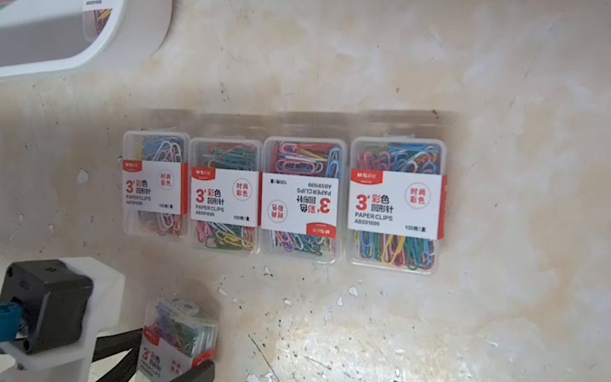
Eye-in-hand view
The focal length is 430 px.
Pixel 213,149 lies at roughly 0.27 m from the camera.
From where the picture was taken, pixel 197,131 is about 0.30 m away.
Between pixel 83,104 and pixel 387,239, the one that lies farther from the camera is pixel 83,104.
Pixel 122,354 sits 0.34 m from the camera.
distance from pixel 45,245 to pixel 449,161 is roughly 0.33 m
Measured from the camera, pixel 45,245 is 0.36 m away.
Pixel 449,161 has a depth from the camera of 0.25 m.
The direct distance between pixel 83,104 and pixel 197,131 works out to 0.11 m.
